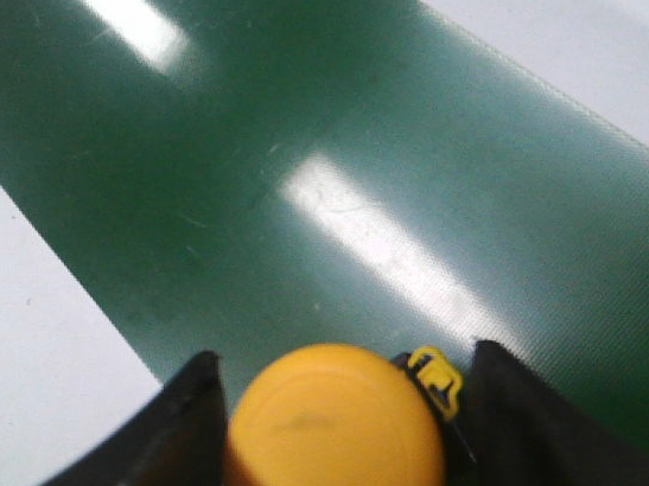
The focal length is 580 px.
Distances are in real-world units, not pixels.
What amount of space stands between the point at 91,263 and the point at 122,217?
19 mm

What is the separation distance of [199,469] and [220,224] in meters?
0.11

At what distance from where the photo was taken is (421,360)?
0.17m

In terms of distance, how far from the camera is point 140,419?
8.8 centimetres

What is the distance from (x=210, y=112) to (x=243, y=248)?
0.05 metres

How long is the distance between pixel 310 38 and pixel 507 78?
0.230ft

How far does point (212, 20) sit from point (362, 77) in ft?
0.22

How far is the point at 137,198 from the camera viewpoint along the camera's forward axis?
0.21 m

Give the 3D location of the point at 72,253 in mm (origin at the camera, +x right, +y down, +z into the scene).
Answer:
(-90, 4, 212)

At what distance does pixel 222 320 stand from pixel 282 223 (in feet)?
0.12

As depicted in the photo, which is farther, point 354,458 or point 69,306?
point 69,306

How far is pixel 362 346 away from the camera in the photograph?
0.568 feet

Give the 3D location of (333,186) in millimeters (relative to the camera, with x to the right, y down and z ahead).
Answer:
(3, -18, 187)

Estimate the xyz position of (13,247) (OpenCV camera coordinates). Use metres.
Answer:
(-0.161, 0.002, 0.310)

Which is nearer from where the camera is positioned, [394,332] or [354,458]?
[354,458]

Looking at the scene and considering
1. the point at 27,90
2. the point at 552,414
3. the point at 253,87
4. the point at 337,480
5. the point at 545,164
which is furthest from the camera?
the point at 27,90

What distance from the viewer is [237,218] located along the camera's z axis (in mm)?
196

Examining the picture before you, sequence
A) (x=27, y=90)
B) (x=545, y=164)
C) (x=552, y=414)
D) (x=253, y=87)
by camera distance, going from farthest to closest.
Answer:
(x=27, y=90) > (x=253, y=87) > (x=545, y=164) > (x=552, y=414)

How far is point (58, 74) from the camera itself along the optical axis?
23.6 cm

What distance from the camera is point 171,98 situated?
21.6 cm

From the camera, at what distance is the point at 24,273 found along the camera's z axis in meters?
0.30

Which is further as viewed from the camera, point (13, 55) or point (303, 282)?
point (13, 55)

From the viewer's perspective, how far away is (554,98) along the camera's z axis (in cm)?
17.1
